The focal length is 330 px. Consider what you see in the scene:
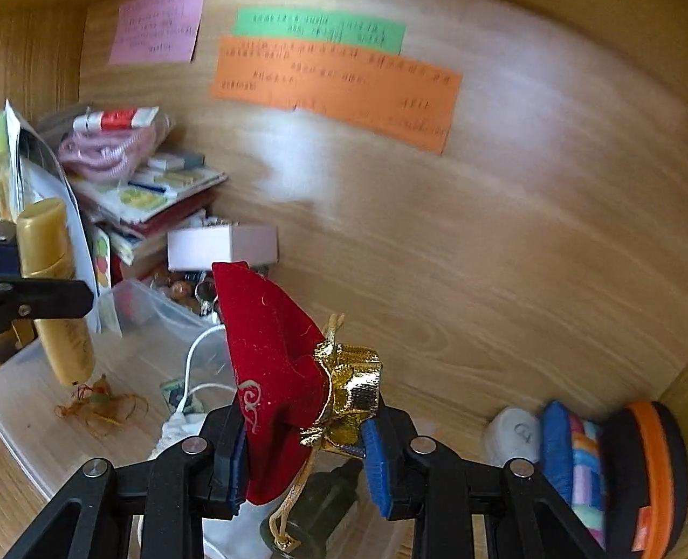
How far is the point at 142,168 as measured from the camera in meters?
0.245

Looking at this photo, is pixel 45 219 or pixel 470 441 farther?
pixel 470 441

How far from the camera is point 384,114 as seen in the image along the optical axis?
0.736ft

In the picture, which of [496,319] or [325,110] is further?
[496,319]

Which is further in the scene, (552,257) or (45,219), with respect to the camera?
(552,257)

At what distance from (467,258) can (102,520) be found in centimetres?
26.4

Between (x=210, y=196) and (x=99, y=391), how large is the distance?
0.663 feet

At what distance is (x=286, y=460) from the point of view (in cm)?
8.6

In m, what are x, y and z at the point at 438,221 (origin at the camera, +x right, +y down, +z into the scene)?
(0.073, -0.045, 0.247)

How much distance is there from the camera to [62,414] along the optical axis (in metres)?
0.174

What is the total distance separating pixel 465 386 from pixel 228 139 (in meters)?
0.322

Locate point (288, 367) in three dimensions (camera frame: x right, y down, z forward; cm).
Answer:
(-1.5, 2.3, 8.6)

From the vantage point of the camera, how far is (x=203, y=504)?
0.056 m

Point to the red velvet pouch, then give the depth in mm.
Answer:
(270, 374), 84 mm

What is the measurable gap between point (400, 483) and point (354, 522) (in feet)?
0.573

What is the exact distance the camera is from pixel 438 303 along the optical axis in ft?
0.902

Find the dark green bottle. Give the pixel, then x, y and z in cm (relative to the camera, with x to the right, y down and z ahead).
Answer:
(316, 509), at (-1.2, 12.5, 15.0)

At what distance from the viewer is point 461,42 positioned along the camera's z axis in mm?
178

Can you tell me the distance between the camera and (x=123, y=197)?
0.217m
